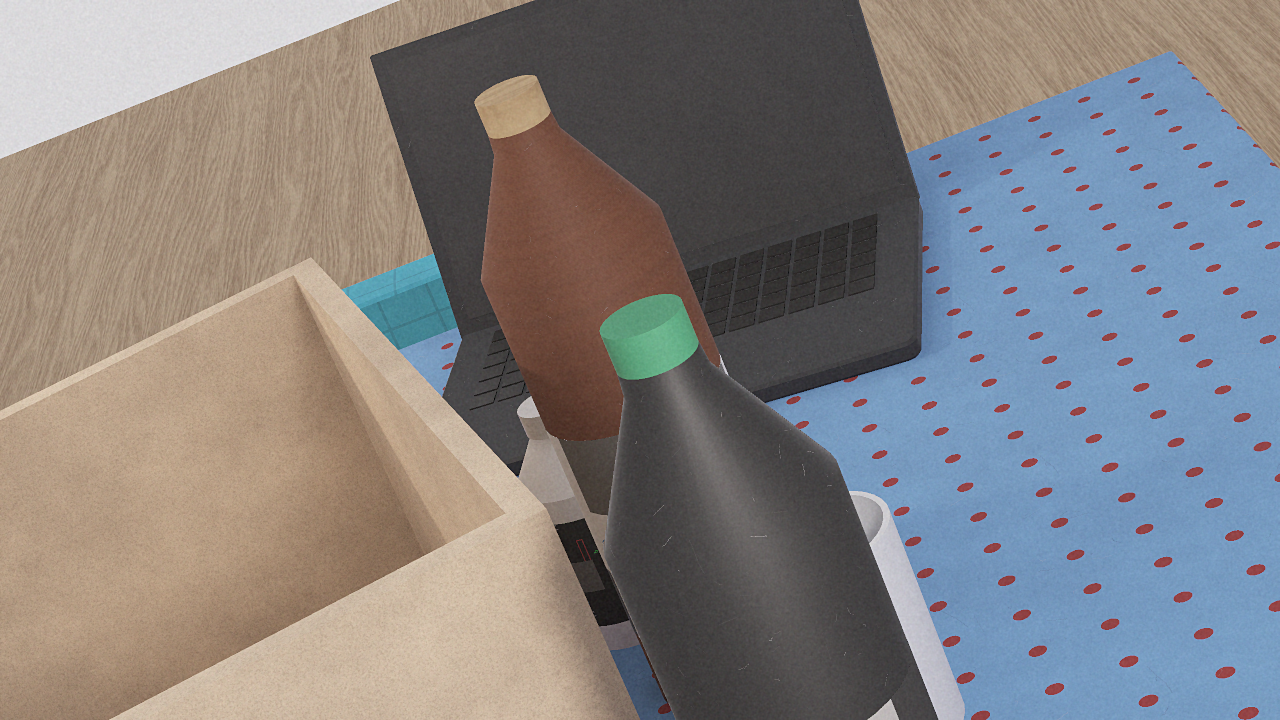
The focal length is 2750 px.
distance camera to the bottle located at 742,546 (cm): 92
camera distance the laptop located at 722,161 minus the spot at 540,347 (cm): 53
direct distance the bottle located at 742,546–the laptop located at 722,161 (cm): 86
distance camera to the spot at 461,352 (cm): 179
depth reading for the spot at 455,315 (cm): 182
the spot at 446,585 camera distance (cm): 104
